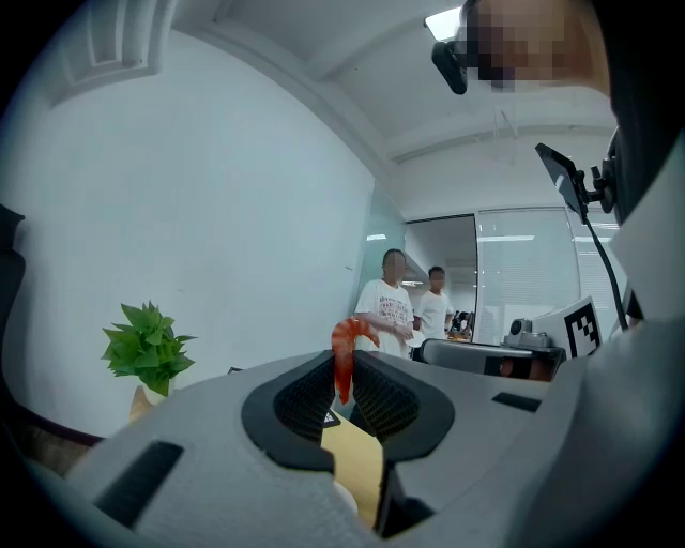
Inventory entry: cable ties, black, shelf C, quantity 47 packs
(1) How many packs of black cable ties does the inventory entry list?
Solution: The entry lists 47 packs of black cable ties.
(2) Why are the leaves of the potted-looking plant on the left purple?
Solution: They're green, not purple.
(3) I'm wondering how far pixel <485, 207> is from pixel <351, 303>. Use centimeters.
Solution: Approximately 185.6cm.
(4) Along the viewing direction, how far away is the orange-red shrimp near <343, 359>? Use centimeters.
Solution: Approximately 10.0cm.
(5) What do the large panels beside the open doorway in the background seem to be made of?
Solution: Glass
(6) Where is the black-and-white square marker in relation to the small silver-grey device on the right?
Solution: The marker is just to the right of the device.
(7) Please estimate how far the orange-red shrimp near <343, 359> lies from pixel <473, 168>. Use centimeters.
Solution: Approximately 263.8cm.
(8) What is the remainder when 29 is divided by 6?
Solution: The remainder is 5.
